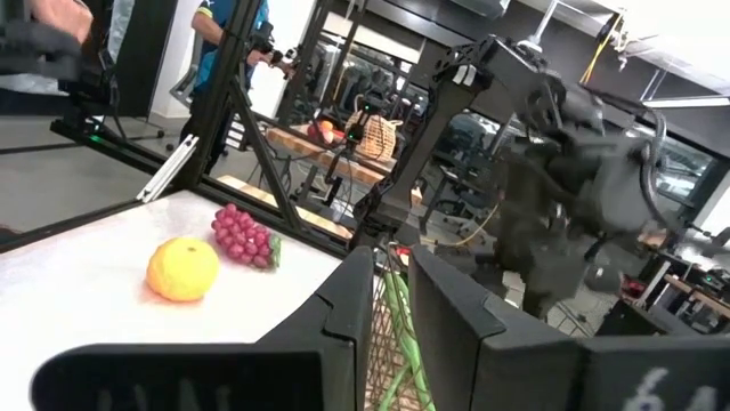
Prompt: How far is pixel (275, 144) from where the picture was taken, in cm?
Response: Around 180 centimetres.

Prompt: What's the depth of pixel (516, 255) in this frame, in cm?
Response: 37 centimetres, roughly.

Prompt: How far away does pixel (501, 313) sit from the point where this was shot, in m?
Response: That's 0.07 metres.

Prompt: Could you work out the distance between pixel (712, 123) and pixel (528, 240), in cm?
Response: 526 centimetres or so.

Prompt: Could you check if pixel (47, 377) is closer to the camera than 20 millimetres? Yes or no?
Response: No.

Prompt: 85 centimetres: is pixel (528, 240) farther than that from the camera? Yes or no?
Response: No.

